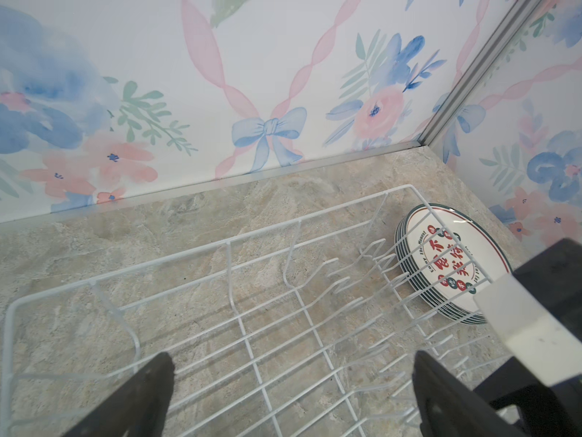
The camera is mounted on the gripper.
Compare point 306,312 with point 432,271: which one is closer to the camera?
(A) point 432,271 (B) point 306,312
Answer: (B) point 306,312
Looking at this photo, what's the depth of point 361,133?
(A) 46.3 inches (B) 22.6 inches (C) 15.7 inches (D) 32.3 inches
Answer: (B) 22.6 inches
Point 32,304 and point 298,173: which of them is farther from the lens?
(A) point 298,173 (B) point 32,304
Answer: (A) point 298,173
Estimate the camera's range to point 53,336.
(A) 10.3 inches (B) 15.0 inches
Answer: (A) 10.3 inches
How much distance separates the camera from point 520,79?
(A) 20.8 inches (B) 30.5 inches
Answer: (A) 20.8 inches
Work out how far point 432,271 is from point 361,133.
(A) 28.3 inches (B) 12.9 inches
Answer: (B) 12.9 inches
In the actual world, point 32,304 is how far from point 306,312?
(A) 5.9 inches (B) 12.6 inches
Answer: (B) 12.6 inches
